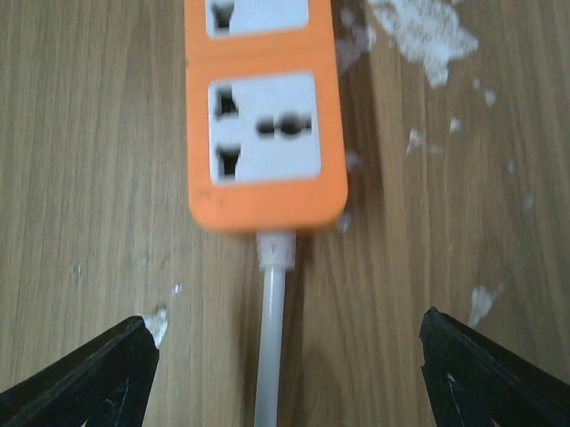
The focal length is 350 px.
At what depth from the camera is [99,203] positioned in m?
0.140

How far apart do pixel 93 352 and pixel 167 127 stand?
9.8 cm

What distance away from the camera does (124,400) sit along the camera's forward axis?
80mm

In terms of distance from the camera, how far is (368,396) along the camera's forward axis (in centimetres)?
12.3

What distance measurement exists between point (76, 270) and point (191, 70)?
0.091 meters

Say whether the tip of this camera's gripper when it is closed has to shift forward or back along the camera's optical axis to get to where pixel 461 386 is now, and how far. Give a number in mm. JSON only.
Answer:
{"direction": "back", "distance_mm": 19}

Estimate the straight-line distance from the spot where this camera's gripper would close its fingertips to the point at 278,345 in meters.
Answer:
0.022

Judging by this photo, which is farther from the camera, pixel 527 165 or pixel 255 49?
pixel 527 165

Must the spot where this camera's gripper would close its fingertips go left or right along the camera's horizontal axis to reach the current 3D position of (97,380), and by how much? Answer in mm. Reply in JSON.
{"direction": "left", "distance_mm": 38}

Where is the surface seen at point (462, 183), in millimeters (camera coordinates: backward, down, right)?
(-131, -12, 66)

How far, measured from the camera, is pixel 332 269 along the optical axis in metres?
0.130

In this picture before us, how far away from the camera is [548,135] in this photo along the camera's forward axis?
131 mm

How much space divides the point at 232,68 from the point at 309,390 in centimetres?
11.3

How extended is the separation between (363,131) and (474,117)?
43 mm

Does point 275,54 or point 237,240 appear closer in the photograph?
point 275,54

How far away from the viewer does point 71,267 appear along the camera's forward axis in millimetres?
138

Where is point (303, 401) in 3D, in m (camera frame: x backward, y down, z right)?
(-0.124, 0.067, 0.006)

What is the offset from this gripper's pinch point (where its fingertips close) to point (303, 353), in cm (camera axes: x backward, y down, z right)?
(-3.1, 1.8, 0.6)

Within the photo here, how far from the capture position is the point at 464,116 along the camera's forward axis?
0.134 metres

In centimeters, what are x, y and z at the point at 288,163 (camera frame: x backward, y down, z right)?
(-10.1, -1.5, 0.0)

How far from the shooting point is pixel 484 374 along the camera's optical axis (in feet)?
0.212

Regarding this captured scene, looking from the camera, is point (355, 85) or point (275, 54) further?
point (355, 85)

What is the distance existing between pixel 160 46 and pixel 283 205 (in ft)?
0.327

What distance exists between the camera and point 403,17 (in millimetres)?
142
